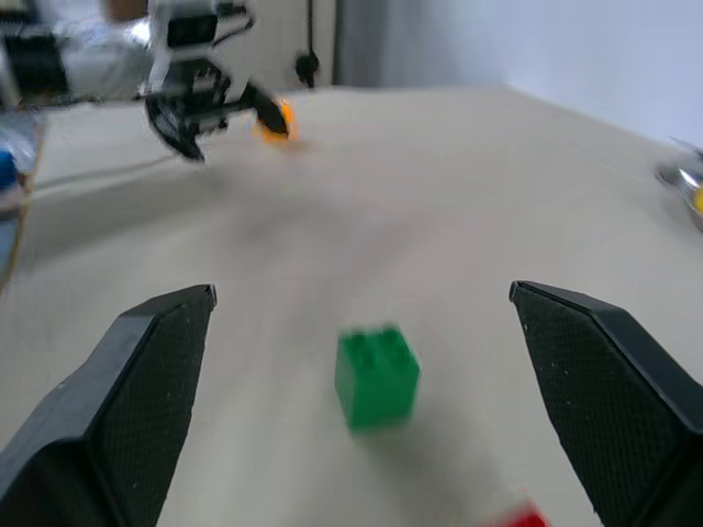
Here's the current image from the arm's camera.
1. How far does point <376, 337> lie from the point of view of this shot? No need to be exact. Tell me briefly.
The scene depth at point <376, 337> is 8 inches.
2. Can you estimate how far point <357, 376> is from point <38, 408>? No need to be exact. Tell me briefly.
The Euclidean distance from point <38, 408> to point <357, 376> measures 5 inches.
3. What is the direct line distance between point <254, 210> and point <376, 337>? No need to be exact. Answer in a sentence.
The actual distance between point <254, 210> and point <376, 337> is close to 9 inches.
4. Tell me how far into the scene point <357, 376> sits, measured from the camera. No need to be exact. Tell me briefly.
The distance between the lens and point <357, 376> is 7 inches.
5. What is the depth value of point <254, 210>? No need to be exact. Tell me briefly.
The distance from the camera to point <254, 210> is 16 inches.
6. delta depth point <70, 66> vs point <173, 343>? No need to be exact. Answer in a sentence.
The depth of point <70, 66> minus the depth of point <173, 343> comes out to 11 inches.
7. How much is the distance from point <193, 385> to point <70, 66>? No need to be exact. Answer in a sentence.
The direct distance between point <193, 385> and point <70, 66> works out to 14 inches.
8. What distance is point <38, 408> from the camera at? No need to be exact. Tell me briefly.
Measured from the camera, point <38, 408> is 2 inches away.
